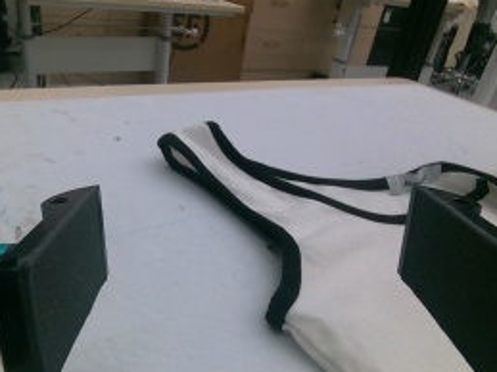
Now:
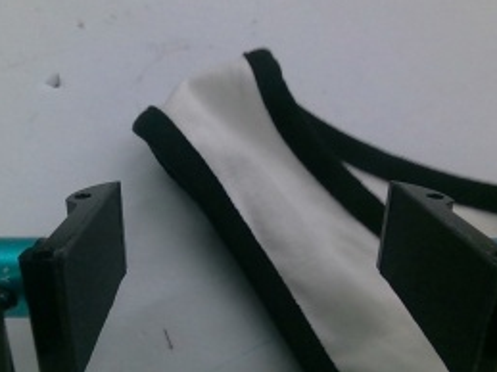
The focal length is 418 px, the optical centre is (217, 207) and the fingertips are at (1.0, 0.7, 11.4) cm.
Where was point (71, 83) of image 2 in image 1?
[123, 141]
